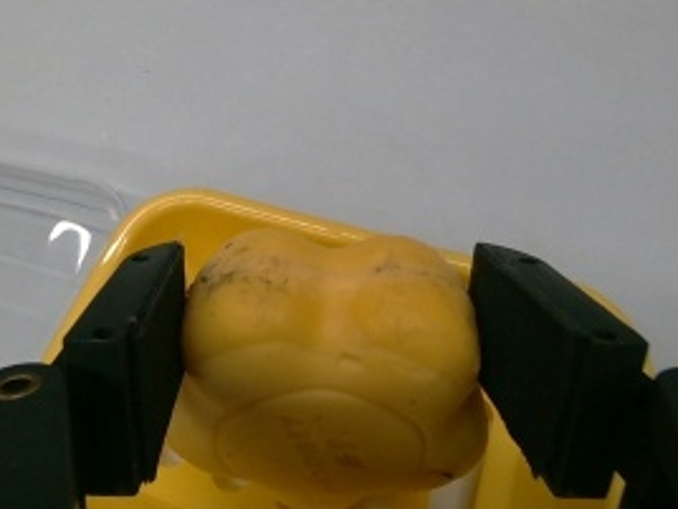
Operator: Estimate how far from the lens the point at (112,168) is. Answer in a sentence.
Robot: It's 19.4cm away.
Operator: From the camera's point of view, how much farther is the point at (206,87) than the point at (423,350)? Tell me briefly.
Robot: Around 13.0cm deeper.
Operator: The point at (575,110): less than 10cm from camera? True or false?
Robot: False.
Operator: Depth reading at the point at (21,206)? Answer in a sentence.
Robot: I'd say 18.7cm.
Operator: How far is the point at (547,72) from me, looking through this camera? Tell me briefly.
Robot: About 21.0cm from the camera.
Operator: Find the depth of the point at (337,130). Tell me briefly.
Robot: Somewhere near 20.0cm.
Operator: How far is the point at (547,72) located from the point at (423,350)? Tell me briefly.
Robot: Approximately 16.3cm.
